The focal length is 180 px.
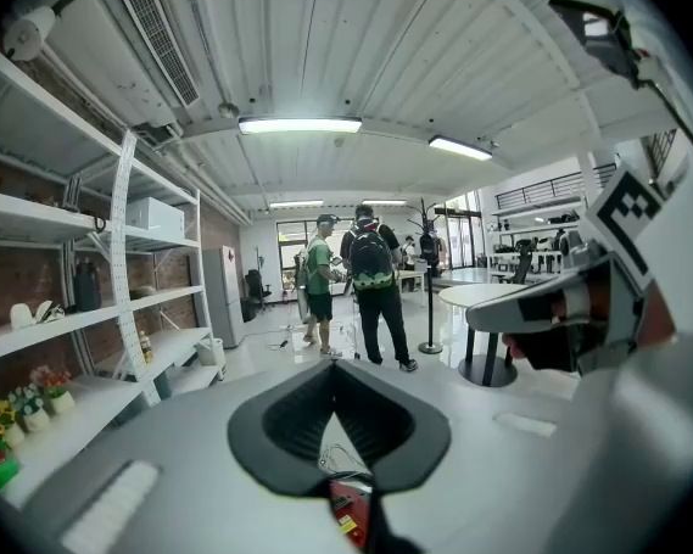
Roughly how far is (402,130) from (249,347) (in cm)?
353.9

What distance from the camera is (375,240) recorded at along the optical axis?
50.10 inches

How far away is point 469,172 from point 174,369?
5718mm

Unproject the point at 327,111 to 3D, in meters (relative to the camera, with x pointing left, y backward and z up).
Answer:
(0.193, -1.628, 1.841)

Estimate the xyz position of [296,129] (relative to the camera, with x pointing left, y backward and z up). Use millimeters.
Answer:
(457, -1433, 1402)

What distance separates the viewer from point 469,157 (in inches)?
105.30

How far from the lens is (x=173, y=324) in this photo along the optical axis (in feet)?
4.44

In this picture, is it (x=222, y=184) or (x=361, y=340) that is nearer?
(x=361, y=340)

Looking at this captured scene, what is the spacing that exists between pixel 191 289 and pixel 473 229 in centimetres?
702.7

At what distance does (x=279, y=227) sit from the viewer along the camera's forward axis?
4.61 meters

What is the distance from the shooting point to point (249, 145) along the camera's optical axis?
199.3 cm

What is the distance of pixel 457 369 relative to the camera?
1.48m

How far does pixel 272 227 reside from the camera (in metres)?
4.64

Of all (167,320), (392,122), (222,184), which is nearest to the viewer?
(167,320)

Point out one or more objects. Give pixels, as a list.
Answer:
- vacuum cleaner (348, 516)

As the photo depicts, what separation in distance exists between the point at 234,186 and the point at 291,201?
3.960 ft

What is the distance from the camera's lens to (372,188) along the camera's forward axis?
3796 mm
